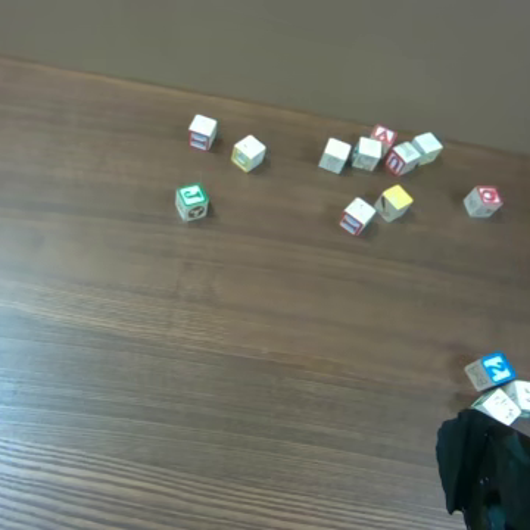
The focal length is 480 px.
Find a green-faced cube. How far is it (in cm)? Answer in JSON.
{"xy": [192, 200], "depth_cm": 55.9}
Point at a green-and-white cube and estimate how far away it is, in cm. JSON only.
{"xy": [526, 392], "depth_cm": 49.1}
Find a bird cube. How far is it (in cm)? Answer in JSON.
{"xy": [490, 373], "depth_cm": 49.5}
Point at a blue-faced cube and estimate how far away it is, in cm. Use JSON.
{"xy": [499, 402], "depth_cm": 48.0}
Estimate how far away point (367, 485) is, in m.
0.455
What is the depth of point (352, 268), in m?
0.575
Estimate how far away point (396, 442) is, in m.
0.479
